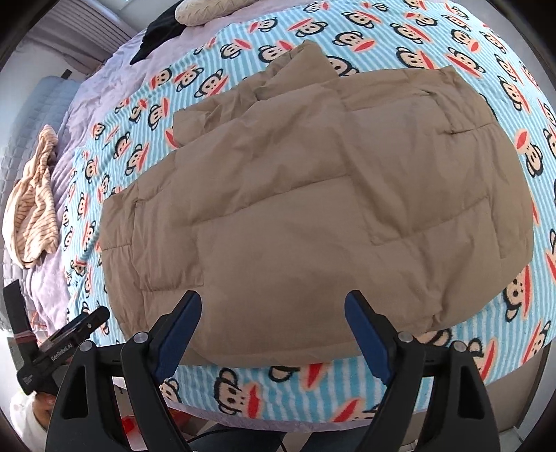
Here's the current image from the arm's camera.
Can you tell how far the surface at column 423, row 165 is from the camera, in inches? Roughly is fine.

around 5 inches

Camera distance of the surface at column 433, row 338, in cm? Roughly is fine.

around 15 centimeters

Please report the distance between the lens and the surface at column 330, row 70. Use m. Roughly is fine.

around 0.20 meters

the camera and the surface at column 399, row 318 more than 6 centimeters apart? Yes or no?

yes

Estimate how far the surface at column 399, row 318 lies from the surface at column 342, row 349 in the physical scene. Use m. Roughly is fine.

around 0.05 meters

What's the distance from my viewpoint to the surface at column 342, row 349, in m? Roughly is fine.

around 0.15 meters

